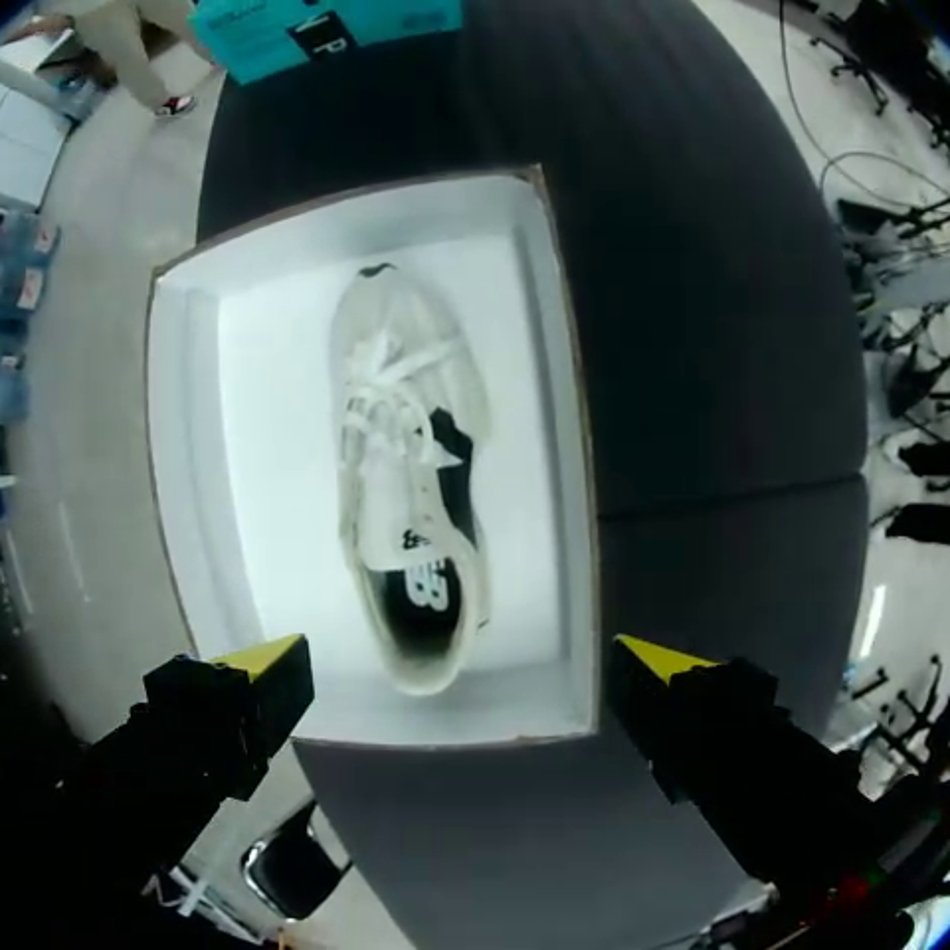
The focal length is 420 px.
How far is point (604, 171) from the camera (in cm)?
28.4
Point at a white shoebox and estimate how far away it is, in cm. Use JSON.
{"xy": [246, 464], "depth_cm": 33.4}
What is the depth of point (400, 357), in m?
0.240
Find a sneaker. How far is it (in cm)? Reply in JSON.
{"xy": [412, 414], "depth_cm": 24.2}
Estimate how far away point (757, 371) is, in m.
0.301
